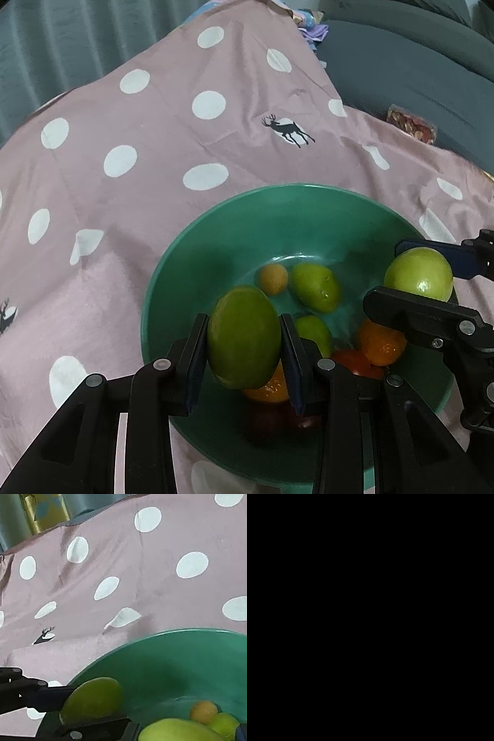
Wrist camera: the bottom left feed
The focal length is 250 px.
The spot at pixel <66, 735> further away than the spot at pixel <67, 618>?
No.
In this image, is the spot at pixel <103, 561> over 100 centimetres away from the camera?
No.
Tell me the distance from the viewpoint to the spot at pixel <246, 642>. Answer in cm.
~18.4 centimetres.
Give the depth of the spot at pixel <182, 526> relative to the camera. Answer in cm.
~54.7 centimetres.
